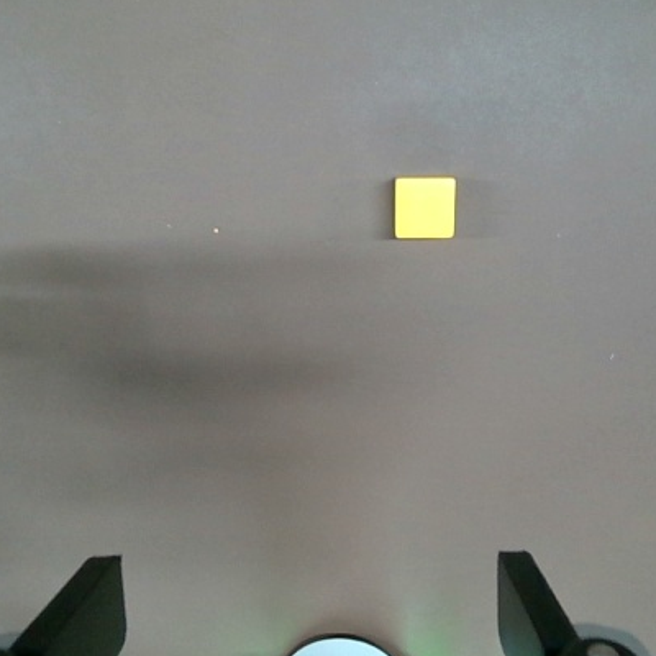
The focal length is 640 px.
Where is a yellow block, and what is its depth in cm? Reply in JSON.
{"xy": [423, 200], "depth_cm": 53.4}
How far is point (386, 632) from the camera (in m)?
0.706
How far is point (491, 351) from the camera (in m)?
0.607
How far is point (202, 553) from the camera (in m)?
0.691
